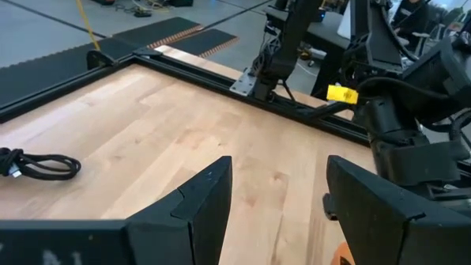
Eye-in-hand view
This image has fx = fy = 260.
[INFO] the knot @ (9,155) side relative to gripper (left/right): Left.
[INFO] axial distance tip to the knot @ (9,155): 203 mm.
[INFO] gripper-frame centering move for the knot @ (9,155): Left: 334 mm; down: 96 mm.
